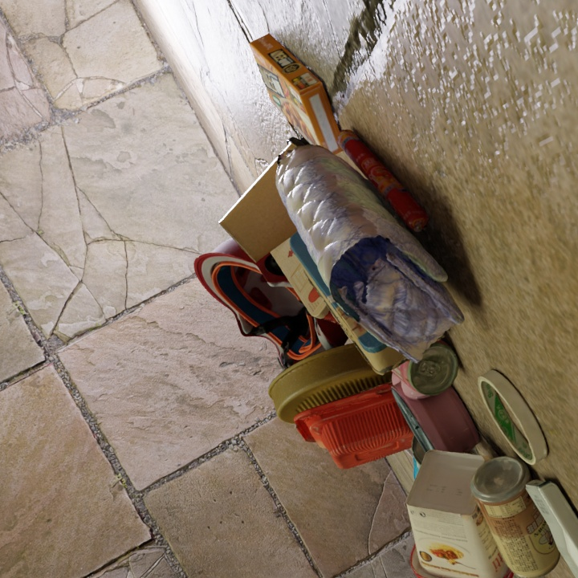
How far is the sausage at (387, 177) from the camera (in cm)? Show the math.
Edge pixels: (340, 131), (425, 229)
Physical size ≈ 10.7 cm
Apparent size = √((425 − 340)² + (229 − 131)²) = 130 px
Focal length ≈ 740 px
Distance from the camera = focal length × physical size / apparent size = 740 × 10.7 / 130 = 60.9 cm
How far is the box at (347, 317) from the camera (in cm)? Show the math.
Edge pixels: (288, 239), (395, 365)
Physical size ≈ 16.3 cm
Apparent size = √((395 − 288)² + (365 − 239)²) = 165 px
Distance from the camera = focal length × physical size / apparent size = 740 × 16.3 / 165 = 73.1 cm
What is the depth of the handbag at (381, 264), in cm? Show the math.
Edge pixels: (279, 157), (437, 341)
Physical size ≈ 19.9 cm
Apparent size = √((437 − 279)² + (341 − 157)²) = 243 px
Distance from the camera = focal length × physical size / apparent size = 740 × 19.9 / 243 = 60.6 cm
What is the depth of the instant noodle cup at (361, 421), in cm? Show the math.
Edge pixels: (305, 440), (399, 409)
Physical size ≈ 13.5 cm
Apparent size = √((399 − 305)² + (440 − 409)²) = 99 px
Distance from the camera = focal length × physical size / apparent size = 740 × 13.5 / 99 = 100.9 cm
